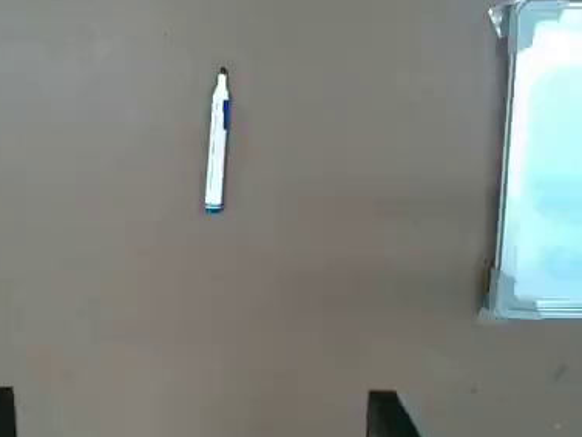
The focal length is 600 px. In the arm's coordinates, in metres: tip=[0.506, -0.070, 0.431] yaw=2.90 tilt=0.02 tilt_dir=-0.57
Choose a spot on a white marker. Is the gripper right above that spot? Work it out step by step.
White marker: at (221, 96)
Going straight down, the gripper lands at: (235, 204)
Gap right in the picture ≈ -0.012 m
Gap up in the picture ≈ 0.102 m
Picture right, in the arm's axes = (cos(yaw), sin(yaw)) = (cos(2.90), sin(2.90)) = (-0.971, 0.239)
Picture up, in the arm's axes = (-sin(yaw), cos(yaw)) = (-0.239, -0.971)
Move = gap right · picture right + gap up · picture up = -0.012 · (-0.971, 0.239) + 0.102 · (-0.239, -0.971) = (-0.013, -0.102) m
Target = tip + move = (0.506, -0.070) + (-0.013, -0.102) = (0.493, -0.172) m
Length of the move = √((-0.013)² + (-0.102)²) = 0.103 m
Lined up (within 0.02 m)? 0.103 ≥ 0.02, so no
